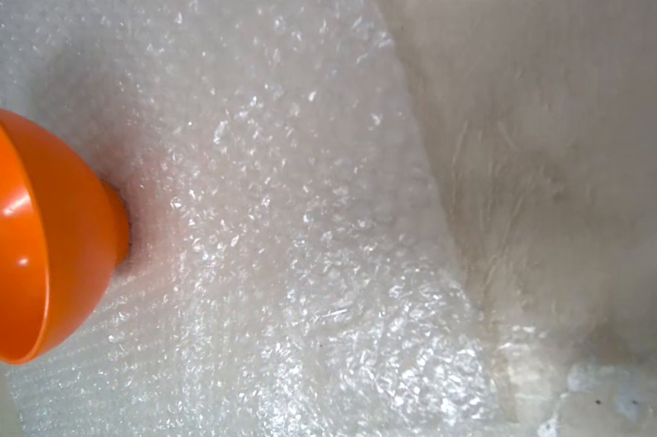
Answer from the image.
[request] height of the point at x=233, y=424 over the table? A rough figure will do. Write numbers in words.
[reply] zero inches
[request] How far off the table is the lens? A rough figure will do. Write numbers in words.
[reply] six inches
